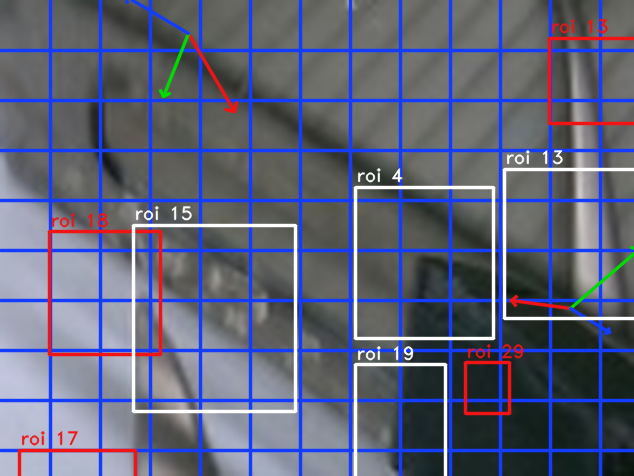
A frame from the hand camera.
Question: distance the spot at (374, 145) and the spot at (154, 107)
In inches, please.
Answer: 3.3

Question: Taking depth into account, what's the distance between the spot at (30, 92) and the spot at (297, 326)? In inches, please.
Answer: 2.5

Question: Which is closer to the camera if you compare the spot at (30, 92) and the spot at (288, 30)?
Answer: spot at (30, 92)

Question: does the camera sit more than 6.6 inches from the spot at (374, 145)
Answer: yes

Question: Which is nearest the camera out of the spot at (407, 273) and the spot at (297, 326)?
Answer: spot at (407, 273)

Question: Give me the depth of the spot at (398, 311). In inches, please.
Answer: 6.5

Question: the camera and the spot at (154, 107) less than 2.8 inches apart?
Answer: no

